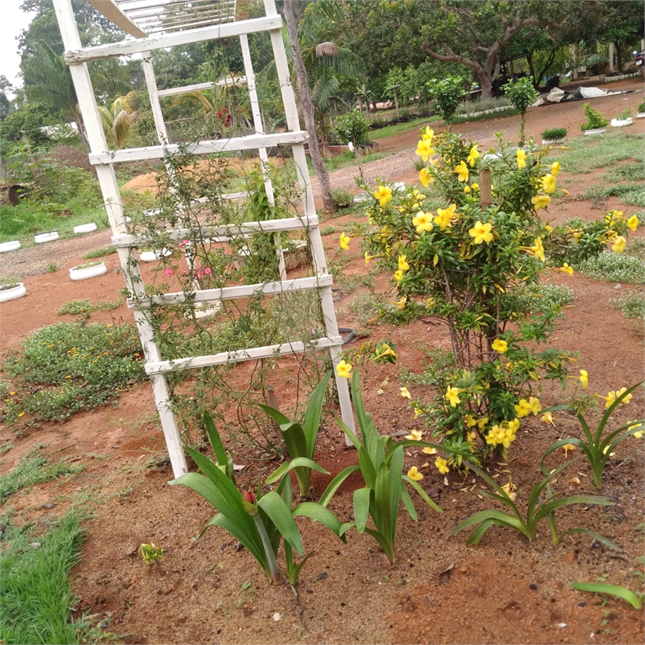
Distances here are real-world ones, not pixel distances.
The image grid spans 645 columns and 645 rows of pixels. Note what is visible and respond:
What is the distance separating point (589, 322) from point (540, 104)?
62.8 ft

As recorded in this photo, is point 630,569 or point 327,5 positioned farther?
point 327,5

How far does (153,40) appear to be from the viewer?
97.3 inches

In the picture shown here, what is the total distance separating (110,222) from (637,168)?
728cm

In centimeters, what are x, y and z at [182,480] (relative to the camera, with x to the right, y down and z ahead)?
(-48, 55, 203)

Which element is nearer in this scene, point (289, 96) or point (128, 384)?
point (289, 96)

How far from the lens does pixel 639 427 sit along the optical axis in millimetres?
2322

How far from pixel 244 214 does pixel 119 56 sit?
0.85 meters

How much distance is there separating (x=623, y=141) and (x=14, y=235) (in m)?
13.1

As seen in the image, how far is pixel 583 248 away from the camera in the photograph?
7.34 ft

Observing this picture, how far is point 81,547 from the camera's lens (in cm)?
251

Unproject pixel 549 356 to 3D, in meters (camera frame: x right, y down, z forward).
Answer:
(0.85, 0.13, 2.19)

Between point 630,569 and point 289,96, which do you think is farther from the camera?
point 289,96

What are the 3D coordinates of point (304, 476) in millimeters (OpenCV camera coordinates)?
(-79, 676, 2578)

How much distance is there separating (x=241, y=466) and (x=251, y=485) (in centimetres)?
20

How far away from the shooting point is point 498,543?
6.86 ft

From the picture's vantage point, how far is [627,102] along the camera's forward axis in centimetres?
1623

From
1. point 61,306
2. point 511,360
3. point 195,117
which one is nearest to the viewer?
point 511,360

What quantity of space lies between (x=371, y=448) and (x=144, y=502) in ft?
4.11

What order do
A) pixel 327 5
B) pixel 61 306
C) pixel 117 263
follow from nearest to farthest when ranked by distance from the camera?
pixel 61 306, pixel 117 263, pixel 327 5

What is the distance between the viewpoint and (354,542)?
2.27 meters

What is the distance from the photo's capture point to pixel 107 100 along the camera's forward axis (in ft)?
84.0

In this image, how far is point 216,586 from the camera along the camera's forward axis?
2.19 metres
